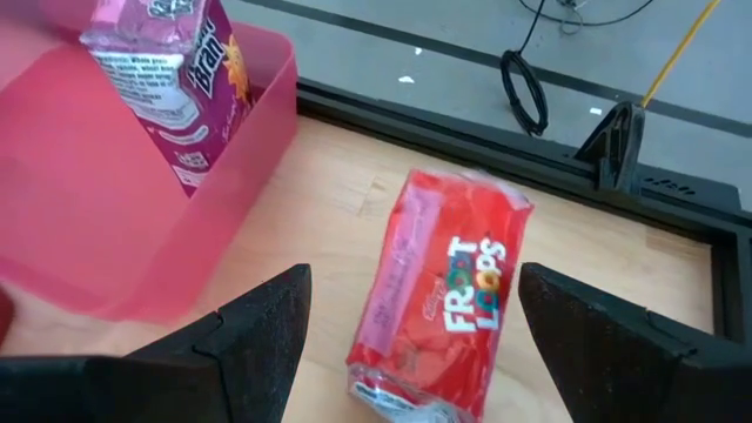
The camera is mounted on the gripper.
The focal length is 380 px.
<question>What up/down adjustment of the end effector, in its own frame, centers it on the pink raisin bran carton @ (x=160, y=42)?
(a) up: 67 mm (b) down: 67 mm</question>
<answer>a</answer>
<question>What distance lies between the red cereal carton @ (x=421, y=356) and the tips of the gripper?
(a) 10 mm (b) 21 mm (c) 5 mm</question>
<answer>b</answer>
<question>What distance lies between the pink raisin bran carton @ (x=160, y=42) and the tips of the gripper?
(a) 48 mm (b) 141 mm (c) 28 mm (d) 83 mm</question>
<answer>b</answer>
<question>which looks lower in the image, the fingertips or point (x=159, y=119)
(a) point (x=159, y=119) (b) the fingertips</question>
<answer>b</answer>
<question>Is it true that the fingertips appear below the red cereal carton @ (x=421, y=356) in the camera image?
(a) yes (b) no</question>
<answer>b</answer>
